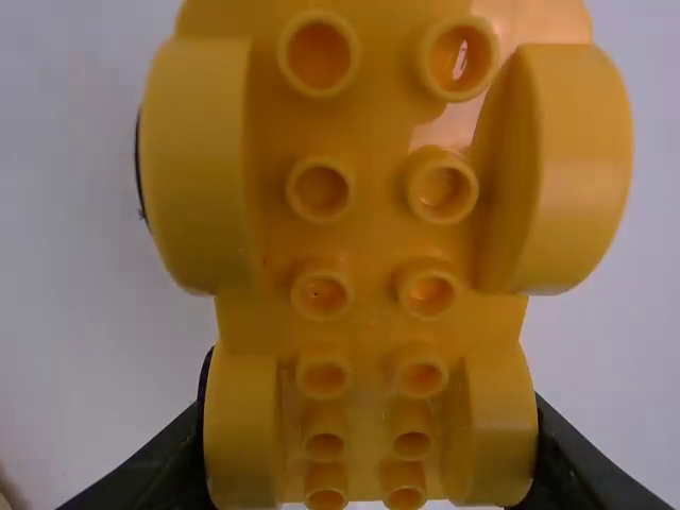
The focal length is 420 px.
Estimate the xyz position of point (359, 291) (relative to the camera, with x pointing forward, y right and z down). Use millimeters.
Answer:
(65, 2, 5)

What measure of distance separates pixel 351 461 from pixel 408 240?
0.04m

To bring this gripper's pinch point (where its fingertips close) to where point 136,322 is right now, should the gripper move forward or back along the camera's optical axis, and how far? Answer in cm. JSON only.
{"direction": "forward", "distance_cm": 11.4}

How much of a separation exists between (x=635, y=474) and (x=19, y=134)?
1.294 ft

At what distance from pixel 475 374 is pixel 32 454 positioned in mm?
258

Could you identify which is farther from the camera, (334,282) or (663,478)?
(663,478)

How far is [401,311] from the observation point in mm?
67

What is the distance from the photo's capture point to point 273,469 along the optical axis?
2.65 inches

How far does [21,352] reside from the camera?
0.676ft

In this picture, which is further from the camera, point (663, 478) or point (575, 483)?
point (663, 478)

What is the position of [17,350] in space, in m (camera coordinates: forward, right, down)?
(0.206, -0.166, 0.046)

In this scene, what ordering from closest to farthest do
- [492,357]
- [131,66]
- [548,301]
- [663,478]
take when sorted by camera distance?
[492,357]
[131,66]
[548,301]
[663,478]

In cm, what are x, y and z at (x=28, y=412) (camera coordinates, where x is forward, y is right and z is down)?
(21.5, -16.8, 8.0)

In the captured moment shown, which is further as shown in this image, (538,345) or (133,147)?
(538,345)

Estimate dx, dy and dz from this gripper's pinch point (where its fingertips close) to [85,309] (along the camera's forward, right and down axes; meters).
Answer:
(0.109, -0.131, -0.009)

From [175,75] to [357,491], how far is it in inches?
3.08

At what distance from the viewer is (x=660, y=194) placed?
0.718 ft

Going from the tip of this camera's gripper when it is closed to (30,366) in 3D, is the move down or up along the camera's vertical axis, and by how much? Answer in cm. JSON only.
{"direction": "down", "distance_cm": 2.0}

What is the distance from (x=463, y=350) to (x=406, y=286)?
0.062ft

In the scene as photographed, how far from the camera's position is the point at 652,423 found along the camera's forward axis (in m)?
0.26

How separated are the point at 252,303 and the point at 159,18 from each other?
16.9cm

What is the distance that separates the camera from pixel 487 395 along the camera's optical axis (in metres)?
0.07

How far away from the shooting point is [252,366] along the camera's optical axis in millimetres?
70

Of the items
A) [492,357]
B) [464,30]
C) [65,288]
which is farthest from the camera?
[65,288]

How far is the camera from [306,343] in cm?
7.0

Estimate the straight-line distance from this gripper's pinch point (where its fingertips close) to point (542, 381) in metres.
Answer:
0.19

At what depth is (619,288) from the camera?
231 millimetres
